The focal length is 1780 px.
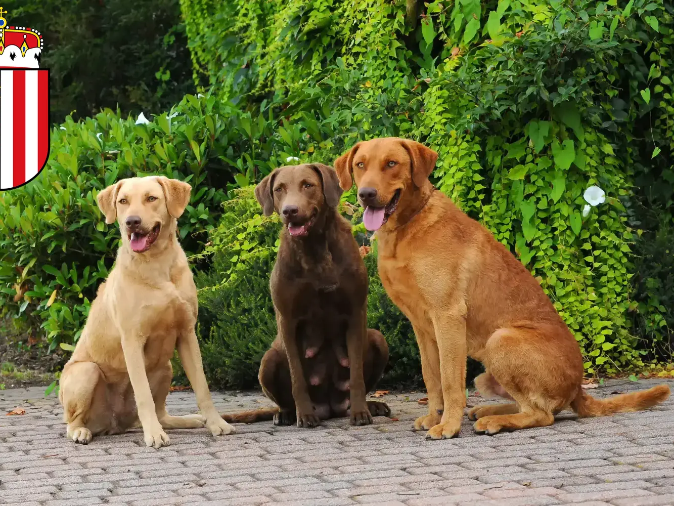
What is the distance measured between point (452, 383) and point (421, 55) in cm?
740

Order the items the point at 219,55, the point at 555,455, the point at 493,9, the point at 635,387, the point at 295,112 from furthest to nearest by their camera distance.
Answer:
the point at 219,55, the point at 295,112, the point at 493,9, the point at 635,387, the point at 555,455

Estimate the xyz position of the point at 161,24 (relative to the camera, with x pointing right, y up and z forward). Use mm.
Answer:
(-3191, 4149, 32165)

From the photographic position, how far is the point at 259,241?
16.0 m

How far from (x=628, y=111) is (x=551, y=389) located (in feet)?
17.7

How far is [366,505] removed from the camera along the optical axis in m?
7.40

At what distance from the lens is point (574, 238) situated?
14.0 m

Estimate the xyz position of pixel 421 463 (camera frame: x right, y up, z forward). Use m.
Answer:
(0.43, -1.06, 8.92)

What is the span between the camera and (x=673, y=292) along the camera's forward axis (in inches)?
579

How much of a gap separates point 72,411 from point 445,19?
6179 mm

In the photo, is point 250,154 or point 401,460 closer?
point 401,460

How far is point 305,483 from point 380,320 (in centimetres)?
622

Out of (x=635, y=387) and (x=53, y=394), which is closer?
(x=635, y=387)

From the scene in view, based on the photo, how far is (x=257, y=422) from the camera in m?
12.2

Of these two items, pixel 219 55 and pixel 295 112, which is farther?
pixel 219 55

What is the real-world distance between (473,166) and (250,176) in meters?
3.60

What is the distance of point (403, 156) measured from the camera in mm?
10480

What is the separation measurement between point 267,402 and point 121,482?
5.29 metres

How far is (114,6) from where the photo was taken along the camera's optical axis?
31.3 m

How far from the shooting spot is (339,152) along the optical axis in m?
16.3

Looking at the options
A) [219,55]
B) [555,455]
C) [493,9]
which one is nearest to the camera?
[555,455]

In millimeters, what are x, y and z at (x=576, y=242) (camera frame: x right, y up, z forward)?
(1910, 87, 14194)

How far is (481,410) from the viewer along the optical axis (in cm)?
1122
